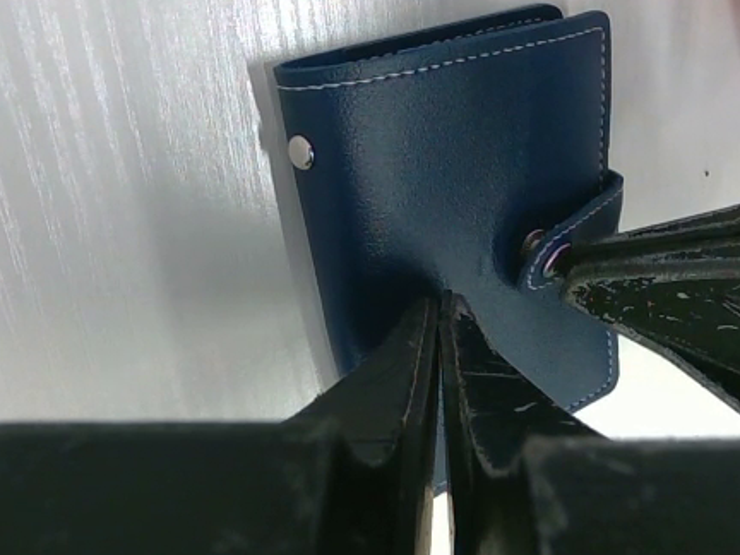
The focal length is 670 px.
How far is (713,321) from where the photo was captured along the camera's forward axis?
13.8 cm

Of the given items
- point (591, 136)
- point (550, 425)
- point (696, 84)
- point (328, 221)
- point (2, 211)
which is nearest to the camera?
point (550, 425)

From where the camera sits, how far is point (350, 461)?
42 mm

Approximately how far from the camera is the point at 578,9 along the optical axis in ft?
0.52

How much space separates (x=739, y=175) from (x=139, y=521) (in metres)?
0.23

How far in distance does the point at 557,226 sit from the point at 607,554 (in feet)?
0.43

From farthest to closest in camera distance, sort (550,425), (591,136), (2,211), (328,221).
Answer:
(591,136), (328,221), (2,211), (550,425)

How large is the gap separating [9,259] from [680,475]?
0.12 metres

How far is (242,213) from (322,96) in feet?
0.09

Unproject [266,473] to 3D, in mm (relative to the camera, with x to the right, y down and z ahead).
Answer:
(-5, 10, 34)

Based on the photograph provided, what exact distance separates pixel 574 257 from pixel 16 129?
114 mm

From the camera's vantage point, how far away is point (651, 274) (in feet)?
0.45

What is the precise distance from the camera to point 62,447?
0.04m

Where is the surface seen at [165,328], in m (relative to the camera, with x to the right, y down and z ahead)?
(-0.039, 0.009, 0.135)

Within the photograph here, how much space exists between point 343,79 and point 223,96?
0.074ft

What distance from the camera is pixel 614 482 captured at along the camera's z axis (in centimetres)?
3.2

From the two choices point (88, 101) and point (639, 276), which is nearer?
point (88, 101)

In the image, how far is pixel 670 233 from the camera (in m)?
0.14

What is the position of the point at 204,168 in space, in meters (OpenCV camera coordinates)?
(-0.031, -0.021, 0.128)

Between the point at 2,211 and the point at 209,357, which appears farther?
the point at 209,357

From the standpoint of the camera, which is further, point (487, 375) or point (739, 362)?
point (739, 362)

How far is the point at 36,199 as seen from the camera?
0.12m

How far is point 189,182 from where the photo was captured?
0.13 m
